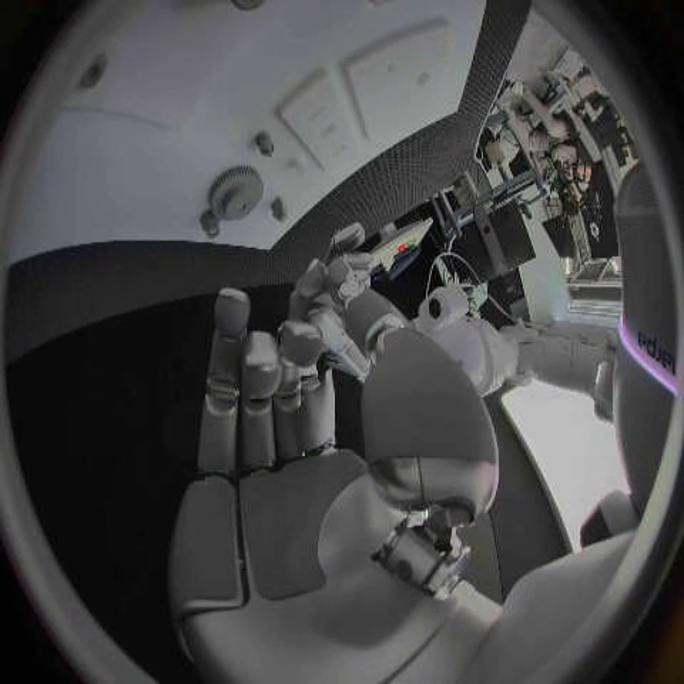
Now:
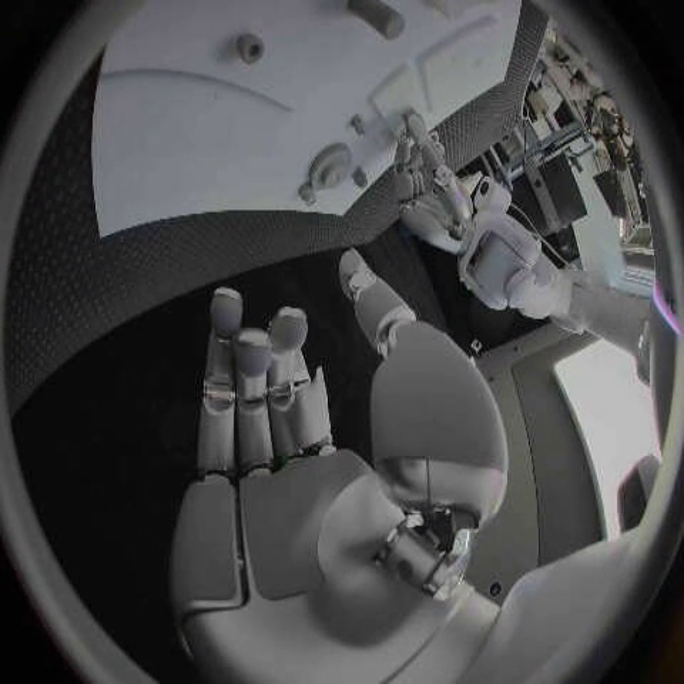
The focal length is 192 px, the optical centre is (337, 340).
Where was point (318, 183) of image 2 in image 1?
[219, 211]
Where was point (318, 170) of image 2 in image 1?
[218, 196]
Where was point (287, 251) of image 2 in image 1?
[204, 285]
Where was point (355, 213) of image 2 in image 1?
[284, 247]
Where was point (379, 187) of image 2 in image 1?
[308, 222]
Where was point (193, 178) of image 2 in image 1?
[73, 205]
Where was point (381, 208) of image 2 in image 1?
[316, 245]
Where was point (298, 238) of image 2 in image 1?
[215, 272]
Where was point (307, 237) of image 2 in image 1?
[226, 271]
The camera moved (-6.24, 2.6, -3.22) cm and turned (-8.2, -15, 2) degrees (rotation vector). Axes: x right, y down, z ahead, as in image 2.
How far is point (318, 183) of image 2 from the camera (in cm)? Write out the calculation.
Same point in image 1: (219, 211)
Lens distortion: too large to triangulate
Depth by eye ~ 20.5 cm
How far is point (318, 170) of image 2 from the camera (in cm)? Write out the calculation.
Same point in image 1: (218, 196)
Lens distortion: too large to triangulate
Depth by eye ~ 18.9 cm
